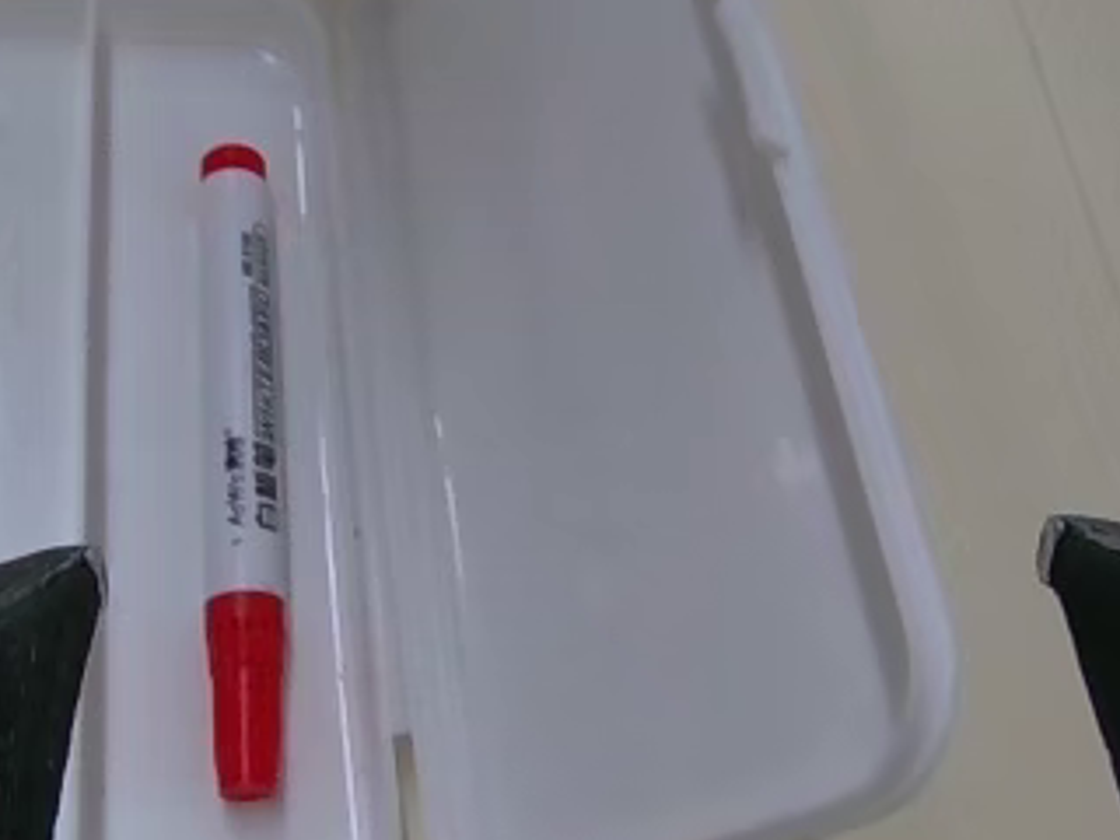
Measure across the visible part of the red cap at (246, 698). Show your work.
Real size ~ 3.4 cm
Edges: (246, 593), (246, 799)
Size in pixels = 799 - 593 = 206 px
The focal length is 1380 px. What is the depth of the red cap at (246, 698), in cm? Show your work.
Distance from the camera = focal length * real size / size in pixels = 1380 * 3.4 / 206 = 22.8 cm
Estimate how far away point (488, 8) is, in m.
0.267
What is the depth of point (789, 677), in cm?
17.0
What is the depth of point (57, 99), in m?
0.295
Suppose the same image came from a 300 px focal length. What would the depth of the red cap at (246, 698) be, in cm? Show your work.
Distance from the camera = focal length * real size / size in pixels = 300 * 3.4 / 206 = 5.0 cm
